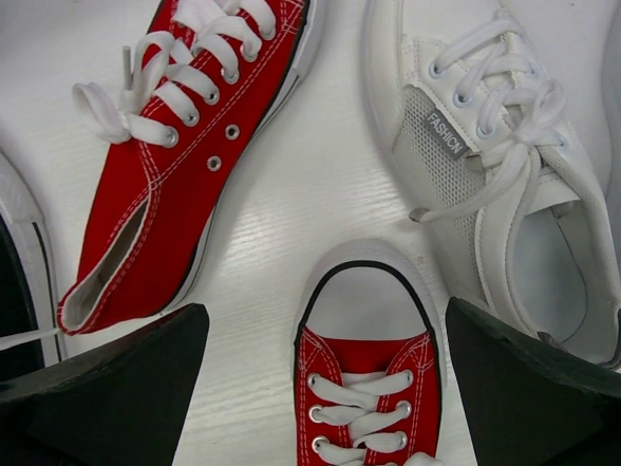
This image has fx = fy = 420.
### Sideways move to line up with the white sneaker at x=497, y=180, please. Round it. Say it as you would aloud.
Right: seven centimetres.

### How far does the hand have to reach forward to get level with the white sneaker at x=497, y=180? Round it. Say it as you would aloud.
Six centimetres.

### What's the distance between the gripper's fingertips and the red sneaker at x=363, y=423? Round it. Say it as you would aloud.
Nine centimetres.

